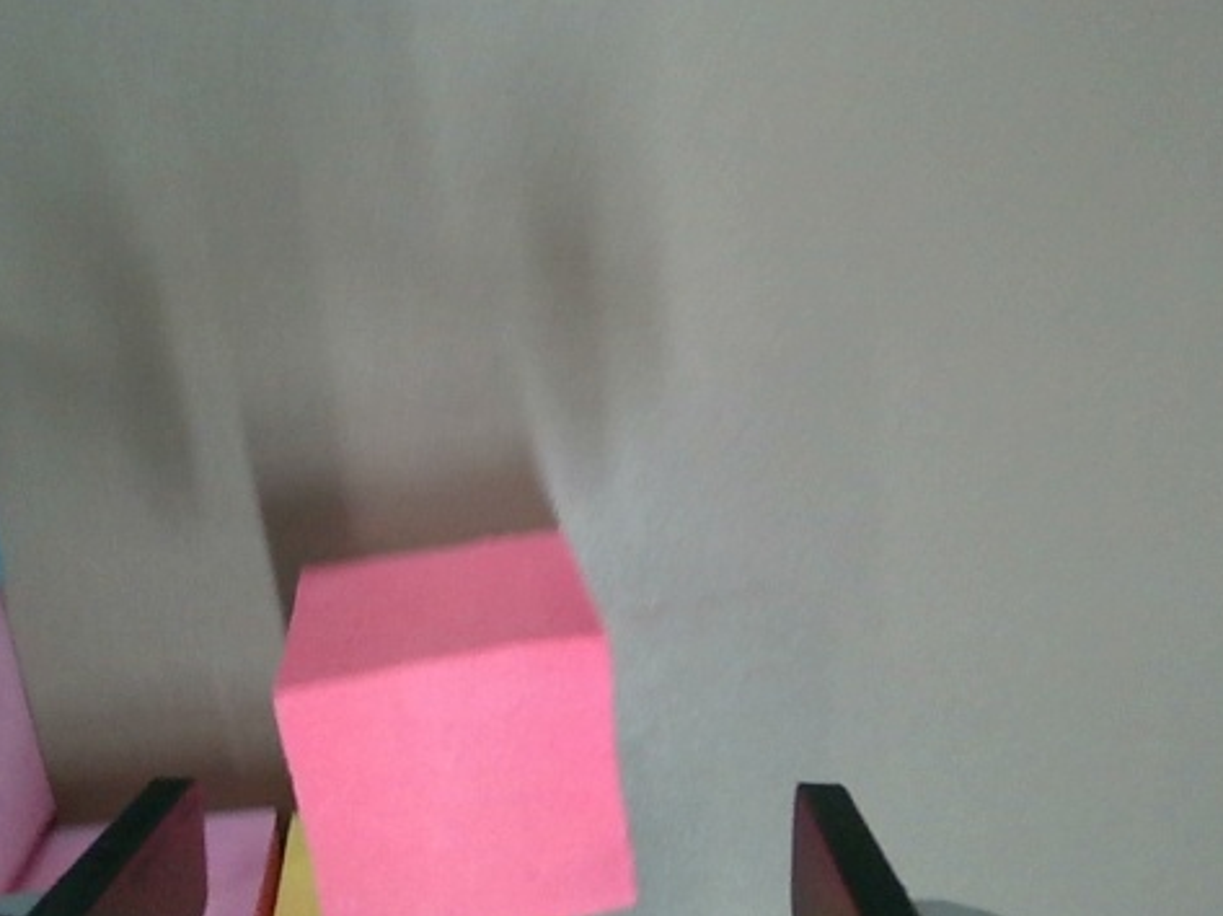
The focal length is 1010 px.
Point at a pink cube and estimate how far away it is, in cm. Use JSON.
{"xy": [446, 723], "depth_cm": 16.9}
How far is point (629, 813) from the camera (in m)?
0.259
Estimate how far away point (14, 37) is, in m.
0.193
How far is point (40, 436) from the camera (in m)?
0.214
